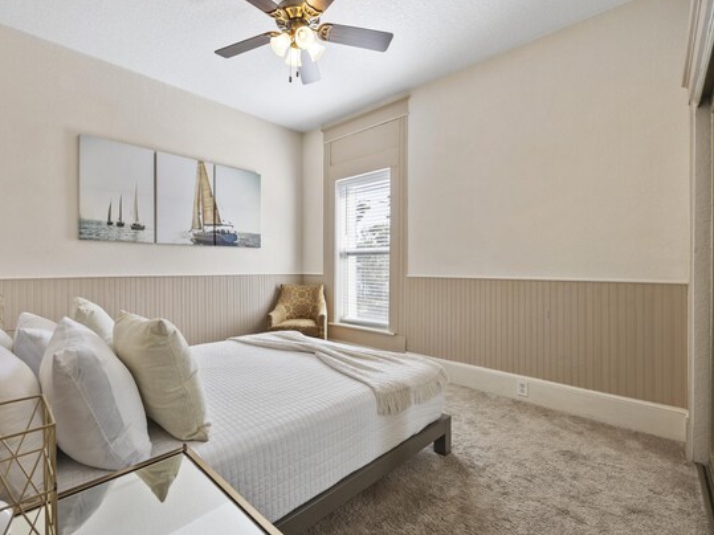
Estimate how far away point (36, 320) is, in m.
1.752
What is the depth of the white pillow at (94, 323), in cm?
173.4
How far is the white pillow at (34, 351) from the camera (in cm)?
126.4
